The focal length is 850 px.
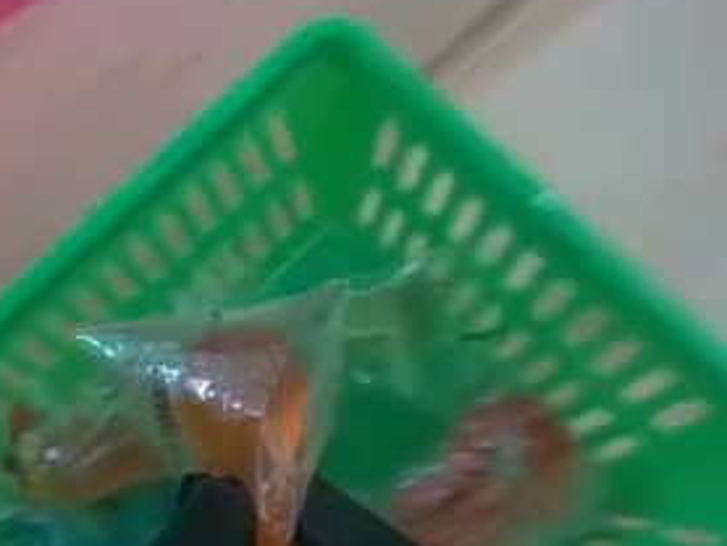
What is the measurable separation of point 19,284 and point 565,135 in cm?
13.0

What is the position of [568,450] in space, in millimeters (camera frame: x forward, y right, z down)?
(159, 35, 32)

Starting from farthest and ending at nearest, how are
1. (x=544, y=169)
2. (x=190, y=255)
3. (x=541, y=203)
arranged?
1. (x=544, y=169)
2. (x=190, y=255)
3. (x=541, y=203)

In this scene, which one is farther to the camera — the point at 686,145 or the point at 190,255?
the point at 686,145

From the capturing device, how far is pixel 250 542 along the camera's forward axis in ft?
0.27

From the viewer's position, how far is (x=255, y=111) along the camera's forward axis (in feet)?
0.51

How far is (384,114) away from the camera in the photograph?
6.17 inches

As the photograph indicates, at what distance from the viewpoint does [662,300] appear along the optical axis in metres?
0.14

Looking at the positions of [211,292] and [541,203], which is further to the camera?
[211,292]

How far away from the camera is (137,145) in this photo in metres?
0.21

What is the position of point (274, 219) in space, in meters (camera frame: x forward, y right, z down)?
(0.179, -0.019, -0.011)

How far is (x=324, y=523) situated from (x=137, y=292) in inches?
3.50

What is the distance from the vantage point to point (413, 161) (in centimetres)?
15.9

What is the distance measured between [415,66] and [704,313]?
0.09 metres

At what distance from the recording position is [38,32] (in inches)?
8.77

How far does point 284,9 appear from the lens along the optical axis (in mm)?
224

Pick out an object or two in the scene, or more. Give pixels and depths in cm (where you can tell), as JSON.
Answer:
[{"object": "clear wrapper", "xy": [234, 392]}, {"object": "small green basket", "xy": [602, 274], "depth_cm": 14.4}, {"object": "orange candy", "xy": [279, 471]}]

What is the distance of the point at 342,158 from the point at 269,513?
9.5 cm
